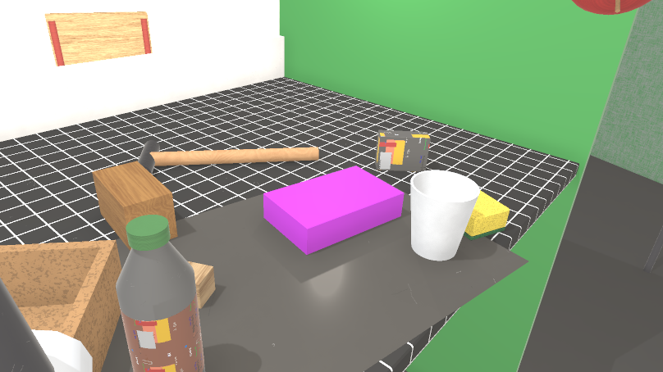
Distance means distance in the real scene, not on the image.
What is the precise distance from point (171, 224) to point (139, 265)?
0.278 metres

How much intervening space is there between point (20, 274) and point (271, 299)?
0.258 m

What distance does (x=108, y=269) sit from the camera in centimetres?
46.7

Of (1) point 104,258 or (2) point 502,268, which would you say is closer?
(1) point 104,258

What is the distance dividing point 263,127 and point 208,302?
21.70 inches

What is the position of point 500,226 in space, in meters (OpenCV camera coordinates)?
(0.249, 0.060, 0.674)

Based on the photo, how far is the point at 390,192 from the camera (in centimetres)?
68.3

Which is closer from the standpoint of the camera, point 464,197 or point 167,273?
point 167,273

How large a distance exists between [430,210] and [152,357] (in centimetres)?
34.6

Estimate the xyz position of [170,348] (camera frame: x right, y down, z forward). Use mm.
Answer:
(-130, 131, 376)

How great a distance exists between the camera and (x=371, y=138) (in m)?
0.985

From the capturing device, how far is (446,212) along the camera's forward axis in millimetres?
563

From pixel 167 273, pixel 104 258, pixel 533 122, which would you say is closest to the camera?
pixel 167 273

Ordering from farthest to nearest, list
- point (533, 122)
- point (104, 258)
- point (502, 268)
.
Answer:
1. point (533, 122)
2. point (502, 268)
3. point (104, 258)

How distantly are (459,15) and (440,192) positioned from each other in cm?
51.9

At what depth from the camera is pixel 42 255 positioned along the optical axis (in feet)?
1.557

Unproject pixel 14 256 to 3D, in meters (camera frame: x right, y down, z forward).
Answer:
(-0.318, 0.070, 0.470)

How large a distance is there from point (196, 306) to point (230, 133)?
62.0cm

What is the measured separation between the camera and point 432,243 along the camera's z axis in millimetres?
596

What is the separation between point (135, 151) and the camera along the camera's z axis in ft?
2.851

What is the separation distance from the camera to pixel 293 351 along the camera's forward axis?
467 millimetres

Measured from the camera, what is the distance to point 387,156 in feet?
2.733

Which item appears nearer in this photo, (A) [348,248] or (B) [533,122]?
(A) [348,248]
